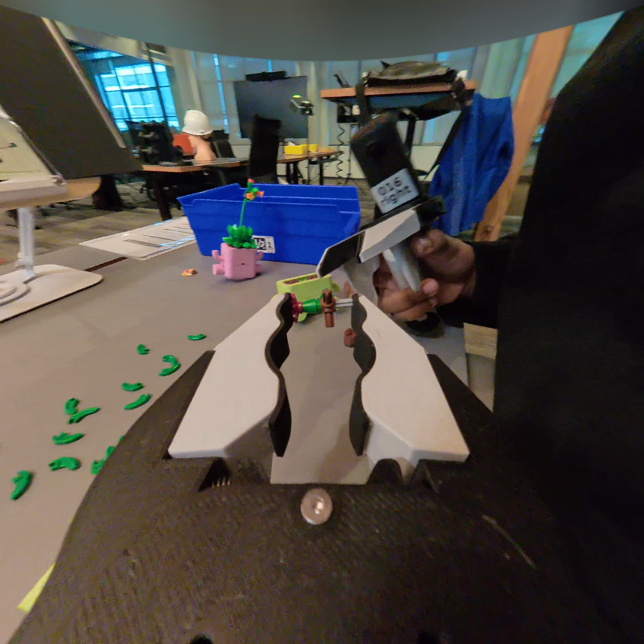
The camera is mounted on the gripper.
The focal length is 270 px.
The distance between the lens and pixel (26, 369) is 260 millimeters.
The z-distance from the camera to pixel (2, 523) is 154 millimeters.
The camera sees pixel (74, 321) at a depth of 329 millimeters.
In camera coordinates, pixel (597, 179) has a depth of 146 millimeters.
Of pixel (566, 569) and pixel (105, 197), the more remote from the camera is pixel (105, 197).
